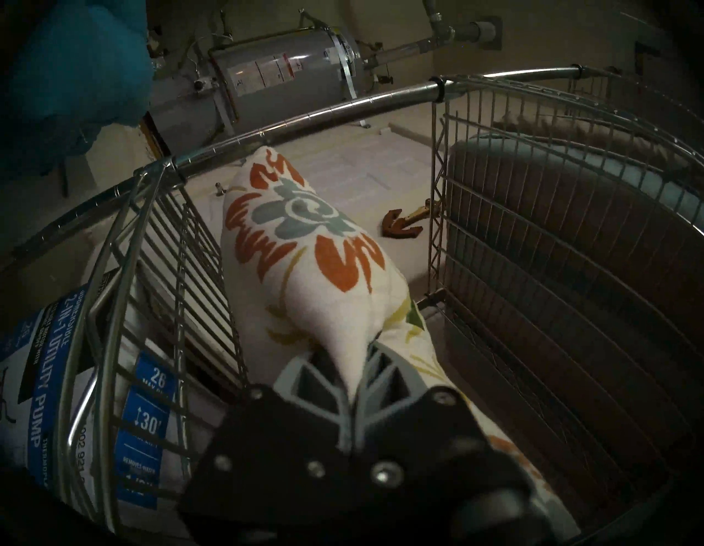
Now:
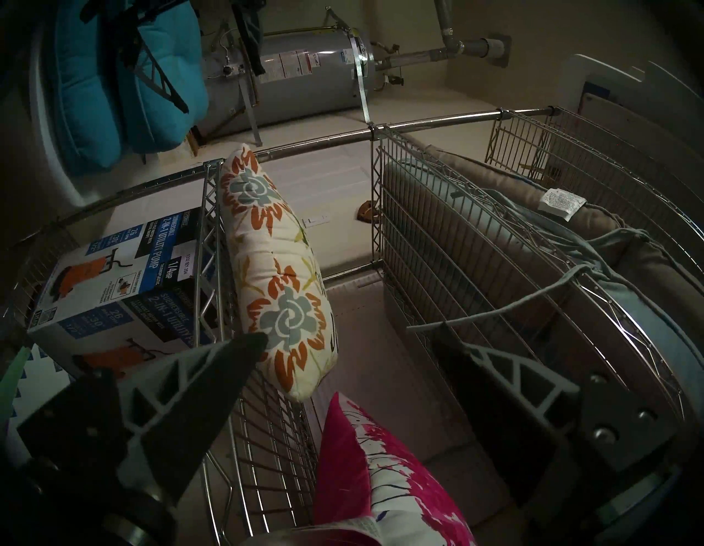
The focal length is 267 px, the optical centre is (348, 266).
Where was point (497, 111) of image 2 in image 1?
[575, 67]
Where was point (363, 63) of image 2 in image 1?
[350, 61]
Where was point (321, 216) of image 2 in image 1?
hidden
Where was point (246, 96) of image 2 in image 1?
[224, 112]
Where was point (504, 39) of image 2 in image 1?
[494, 21]
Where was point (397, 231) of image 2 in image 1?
[489, 248]
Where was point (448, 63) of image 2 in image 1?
[433, 56]
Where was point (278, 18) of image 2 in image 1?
[249, 27]
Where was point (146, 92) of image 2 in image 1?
out of view
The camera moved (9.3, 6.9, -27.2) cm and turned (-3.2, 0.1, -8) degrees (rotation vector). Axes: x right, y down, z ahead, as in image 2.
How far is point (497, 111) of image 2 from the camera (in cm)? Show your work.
Same point in image 1: (575, 67)
Lens distortion: too large to triangulate
Depth by eye ≈ 63.9 cm
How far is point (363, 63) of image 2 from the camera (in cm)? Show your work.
Same point in image 1: (350, 61)
Lens distortion: too large to triangulate
Depth by eye ≈ 185.2 cm
